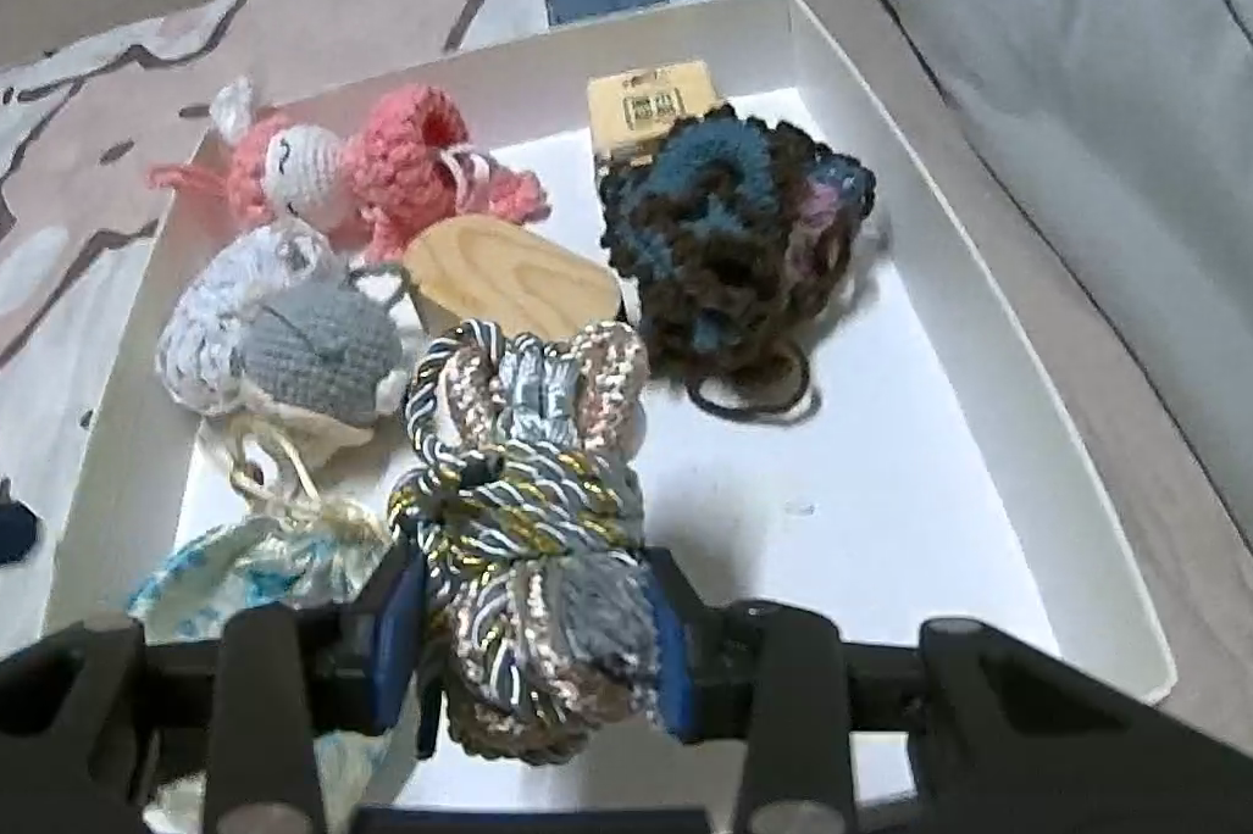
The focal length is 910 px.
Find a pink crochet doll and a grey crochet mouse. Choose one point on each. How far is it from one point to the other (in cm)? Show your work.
Pink crochet doll: pixel (412, 170), depth ~ 32.0 cm
Grey crochet mouse: pixel (325, 368), depth ~ 25.9 cm
Difference across the image ~ 7.2 cm
Depth difference = 32.0 - 25.9 = 6.1 cm
Straight-line distance = sqrt(difference across the image**2 + depth difference**2) = sqrt(7.2**2 + 6.1**2) = 9.4 cm
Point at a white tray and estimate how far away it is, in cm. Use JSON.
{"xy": [942, 484], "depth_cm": 23.3}
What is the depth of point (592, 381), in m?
0.160
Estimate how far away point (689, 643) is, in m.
0.096
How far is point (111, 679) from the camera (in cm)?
7.3
